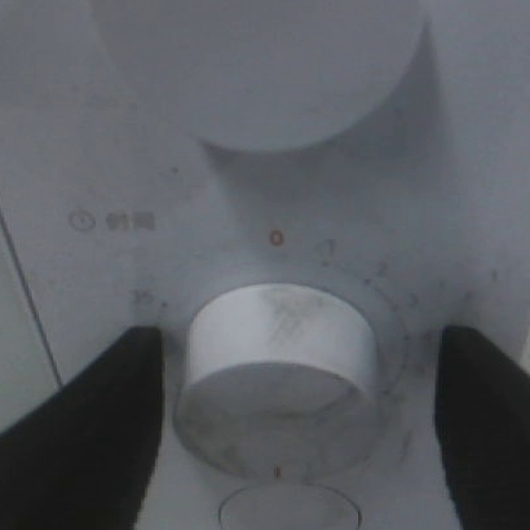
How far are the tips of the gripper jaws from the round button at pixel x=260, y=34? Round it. 7 cm.
